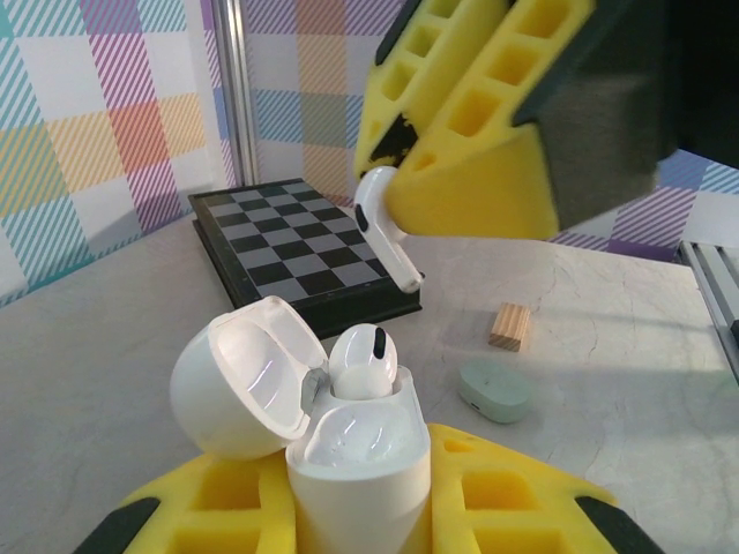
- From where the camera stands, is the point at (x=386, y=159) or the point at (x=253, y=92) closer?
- The point at (x=386, y=159).
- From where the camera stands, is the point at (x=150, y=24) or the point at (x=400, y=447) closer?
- The point at (x=400, y=447).
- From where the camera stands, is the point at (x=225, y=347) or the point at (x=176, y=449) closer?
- The point at (x=225, y=347).
